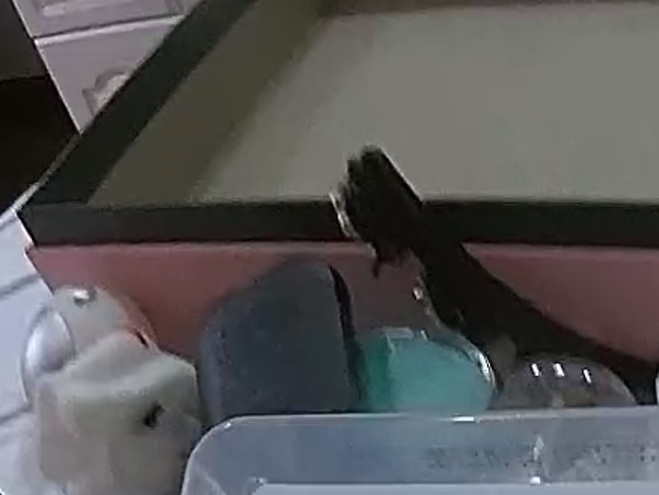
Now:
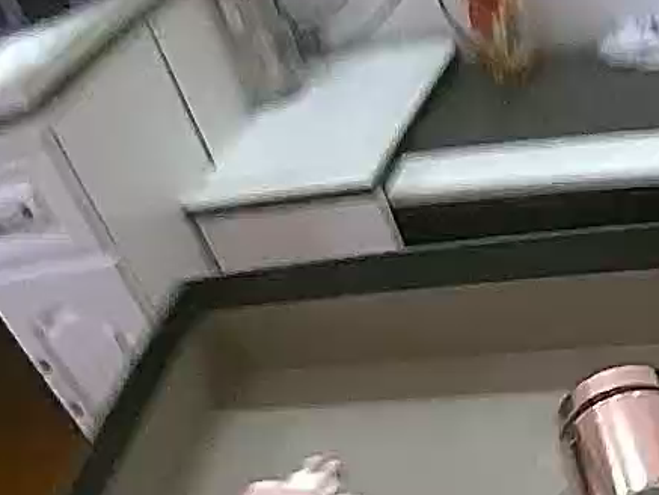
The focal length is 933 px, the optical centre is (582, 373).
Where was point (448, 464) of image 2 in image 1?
[547, 42]
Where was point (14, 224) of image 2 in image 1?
out of view
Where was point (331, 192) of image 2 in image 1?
out of view
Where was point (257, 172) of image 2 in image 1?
out of view
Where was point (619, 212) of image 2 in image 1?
out of view
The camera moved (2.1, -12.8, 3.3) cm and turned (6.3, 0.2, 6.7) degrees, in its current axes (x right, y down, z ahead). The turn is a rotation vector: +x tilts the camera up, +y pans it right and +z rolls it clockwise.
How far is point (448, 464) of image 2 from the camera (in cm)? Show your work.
Same point in image 1: (547, 42)
Lens distortion: too large to triangulate
Depth by eye ≈ 34.9 cm
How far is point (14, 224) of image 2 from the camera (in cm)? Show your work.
Same point in image 1: out of view, so can't triangulate
Depth by eye ≈ 103.4 cm
